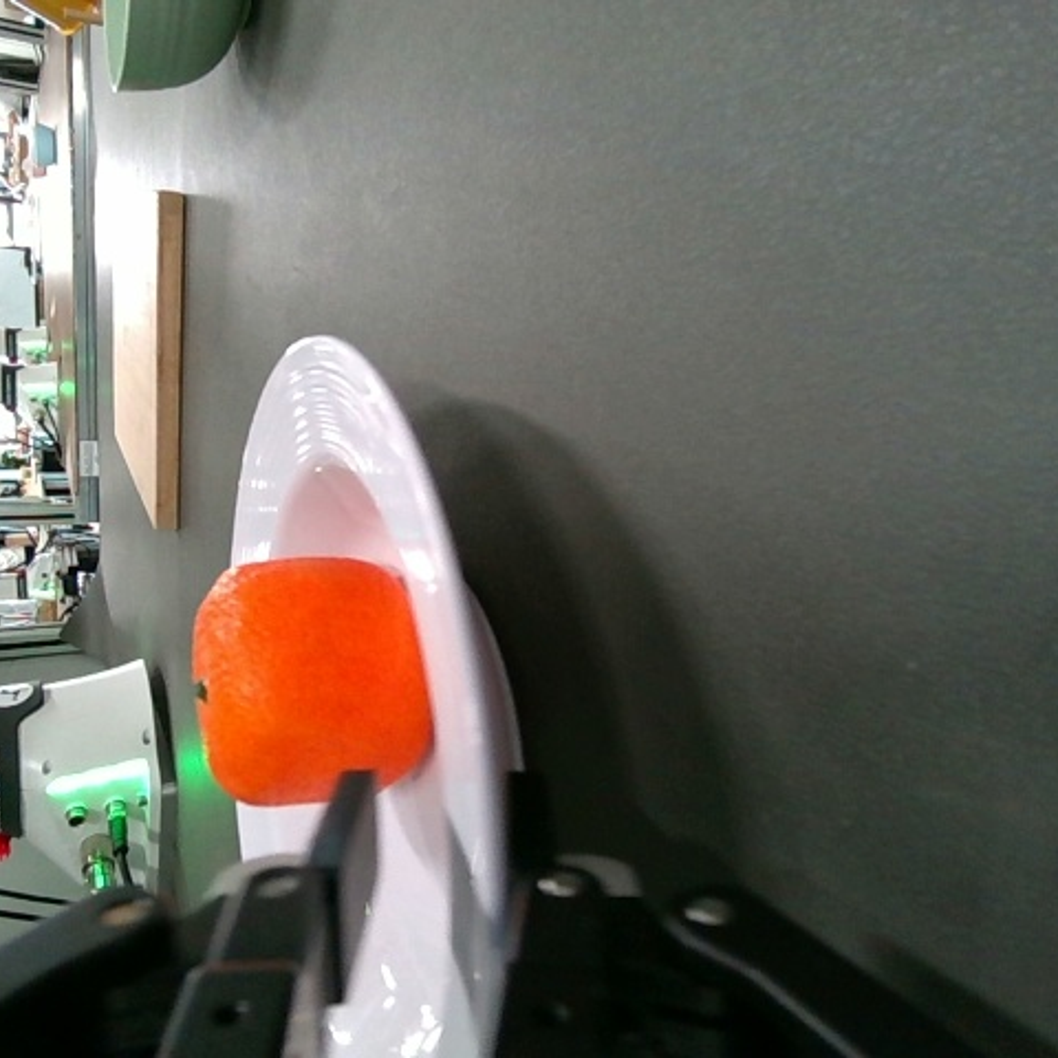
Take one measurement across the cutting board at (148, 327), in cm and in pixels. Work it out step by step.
True span ≈ 23.6 cm
Edges: (148, 192), (148, 514)
Apparent span = 514 − 192 = 322 px
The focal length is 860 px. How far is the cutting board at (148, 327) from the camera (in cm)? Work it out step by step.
Depth = focal length × true span ÷ apparent span = 860 × 23.6 ÷ 322 = 63.0 cm
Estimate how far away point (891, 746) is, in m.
0.114
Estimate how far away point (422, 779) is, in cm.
21.3
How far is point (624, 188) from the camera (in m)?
0.160
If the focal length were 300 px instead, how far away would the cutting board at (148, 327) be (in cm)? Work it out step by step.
Depth = focal length × true span ÷ apparent span = 300 × 23.6 ÷ 322 = 22.0 cm
